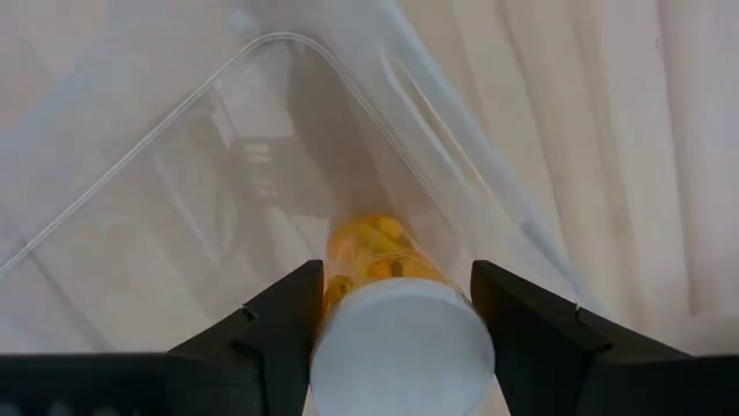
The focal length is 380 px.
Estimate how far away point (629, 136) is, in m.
0.154
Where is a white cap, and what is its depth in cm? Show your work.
Pixel: (404, 359)
Edges: (316, 347), (492, 347)
Apparent span = 492 - 316 = 176 px
Physical span ≈ 4.0 cm
Distance = focal length × physical span / apparent span = 380 × 4.0 / 176 = 8.6 cm
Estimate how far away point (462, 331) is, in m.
0.083
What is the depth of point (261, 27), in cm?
13.0
